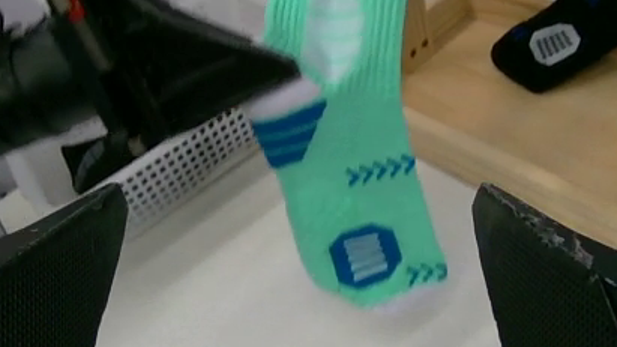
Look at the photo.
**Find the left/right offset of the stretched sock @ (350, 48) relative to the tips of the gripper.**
right: 2.6 cm

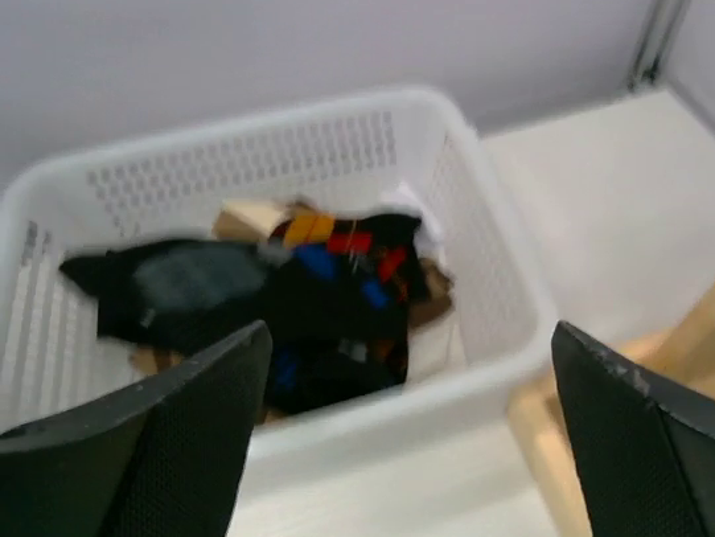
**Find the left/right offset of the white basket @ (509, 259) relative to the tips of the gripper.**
right: 6.1 cm

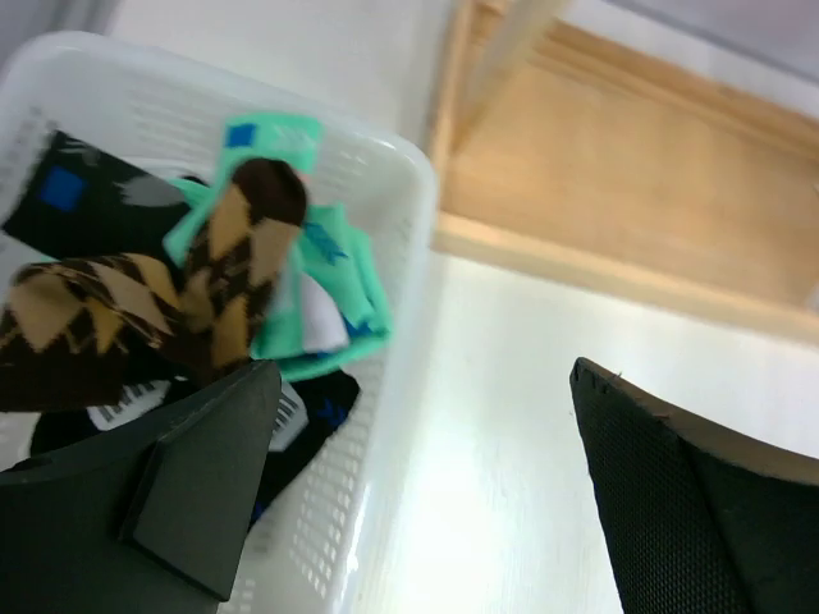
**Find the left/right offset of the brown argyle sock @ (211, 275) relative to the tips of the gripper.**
left: 12.0 cm

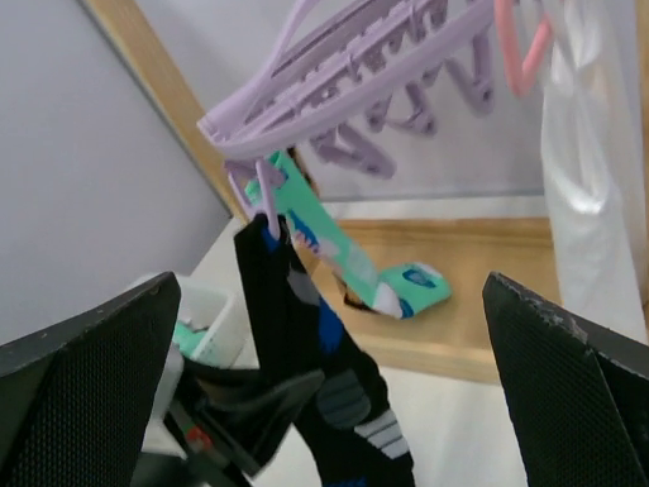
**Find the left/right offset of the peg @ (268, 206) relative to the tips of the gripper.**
left: 5.0 cm

